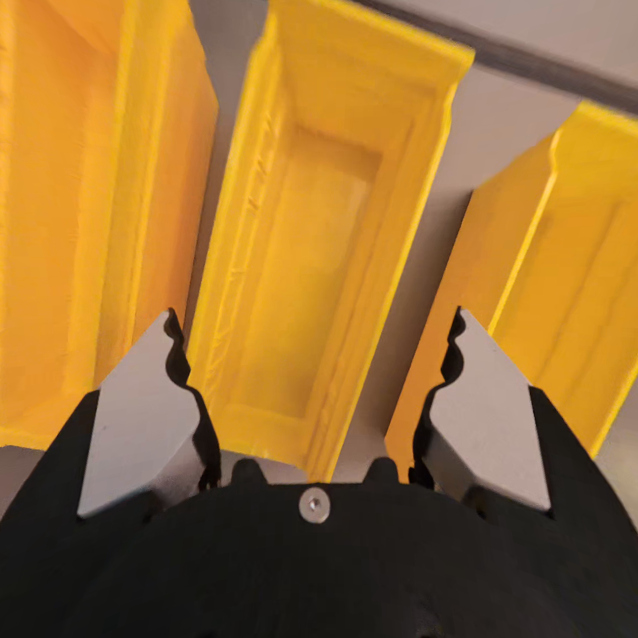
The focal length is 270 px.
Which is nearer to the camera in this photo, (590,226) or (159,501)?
(159,501)

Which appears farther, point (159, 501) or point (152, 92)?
point (152, 92)

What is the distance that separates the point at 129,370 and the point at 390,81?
0.655 feet

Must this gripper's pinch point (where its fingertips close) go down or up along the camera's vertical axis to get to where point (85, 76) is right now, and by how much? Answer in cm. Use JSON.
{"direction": "up", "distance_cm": 16.0}

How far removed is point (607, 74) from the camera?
23.2 centimetres

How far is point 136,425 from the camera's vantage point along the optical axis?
0.07m

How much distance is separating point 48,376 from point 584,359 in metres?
0.41

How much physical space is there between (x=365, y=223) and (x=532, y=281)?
0.549ft

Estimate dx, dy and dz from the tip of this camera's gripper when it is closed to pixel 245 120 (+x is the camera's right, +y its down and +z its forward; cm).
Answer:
(-3.5, -8.7, -1.8)

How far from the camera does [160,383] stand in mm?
81

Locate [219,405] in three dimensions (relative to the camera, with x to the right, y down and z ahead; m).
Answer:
(-0.087, 0.076, 0.234)

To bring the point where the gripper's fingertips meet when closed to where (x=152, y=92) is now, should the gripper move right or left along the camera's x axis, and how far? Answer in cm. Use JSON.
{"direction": "left", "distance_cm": 7.7}

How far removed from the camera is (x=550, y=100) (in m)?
0.23

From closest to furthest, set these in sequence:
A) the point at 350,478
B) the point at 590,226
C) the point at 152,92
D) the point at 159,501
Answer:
the point at 159,501
the point at 152,92
the point at 590,226
the point at 350,478

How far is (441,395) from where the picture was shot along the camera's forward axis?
77 mm

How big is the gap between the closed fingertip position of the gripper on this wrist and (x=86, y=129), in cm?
21.9

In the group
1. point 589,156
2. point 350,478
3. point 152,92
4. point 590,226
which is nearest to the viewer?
point 152,92

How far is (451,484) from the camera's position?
6.4 cm

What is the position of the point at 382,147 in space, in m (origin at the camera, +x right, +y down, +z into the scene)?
(0.053, -0.143, 0.223)

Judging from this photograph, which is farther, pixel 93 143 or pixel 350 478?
pixel 350 478

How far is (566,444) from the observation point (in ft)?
0.21

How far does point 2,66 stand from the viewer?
0.14m

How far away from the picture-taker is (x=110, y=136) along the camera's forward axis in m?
0.21

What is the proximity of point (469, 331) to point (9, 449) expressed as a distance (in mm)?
419

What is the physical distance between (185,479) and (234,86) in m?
0.28

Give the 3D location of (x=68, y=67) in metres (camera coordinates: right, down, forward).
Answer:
(-0.166, -0.167, 0.178)

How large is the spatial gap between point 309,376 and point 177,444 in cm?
20.7
